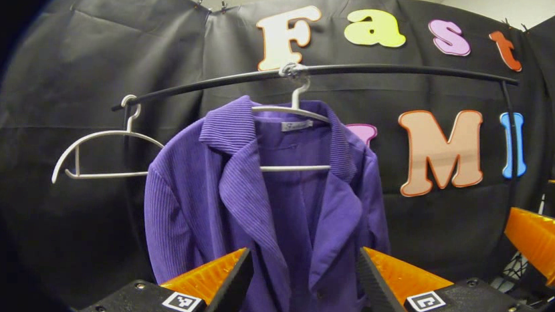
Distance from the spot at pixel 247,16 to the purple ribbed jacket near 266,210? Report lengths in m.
0.973 m

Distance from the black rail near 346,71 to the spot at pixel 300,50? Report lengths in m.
0.465 m

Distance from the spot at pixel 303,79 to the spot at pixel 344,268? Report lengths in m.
0.370 m

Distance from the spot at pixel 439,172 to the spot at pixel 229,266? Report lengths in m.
0.674 m

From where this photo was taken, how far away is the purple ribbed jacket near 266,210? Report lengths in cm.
22.9 cm

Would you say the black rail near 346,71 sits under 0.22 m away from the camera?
no

